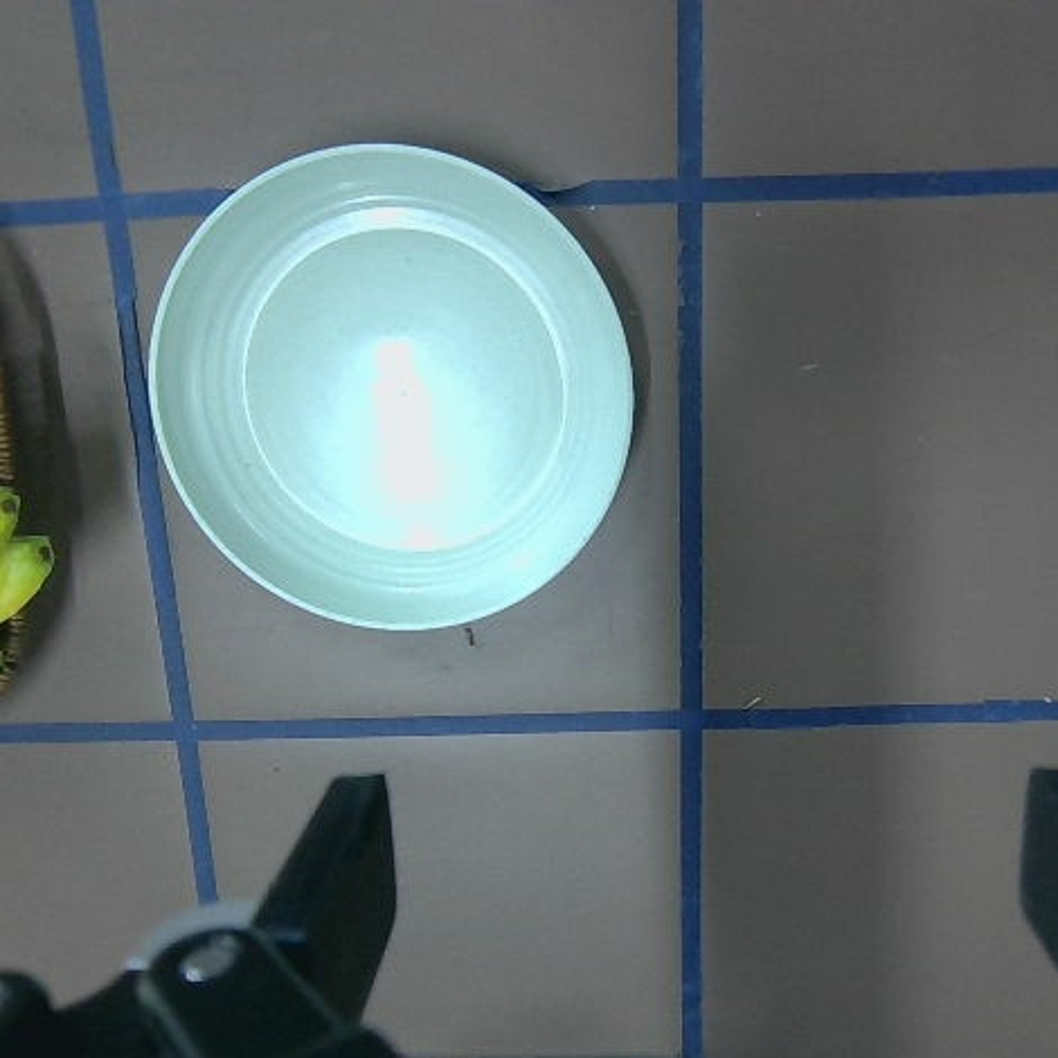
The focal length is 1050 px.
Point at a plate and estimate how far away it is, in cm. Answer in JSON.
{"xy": [390, 372], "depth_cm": 44.3}
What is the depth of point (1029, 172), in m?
0.430
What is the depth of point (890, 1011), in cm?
53.6
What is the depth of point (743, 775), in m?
0.501
